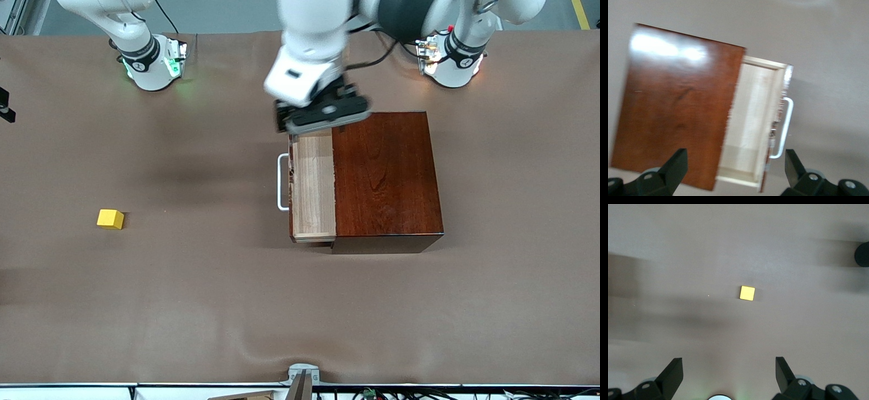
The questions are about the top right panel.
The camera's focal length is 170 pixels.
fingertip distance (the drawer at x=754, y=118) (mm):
300
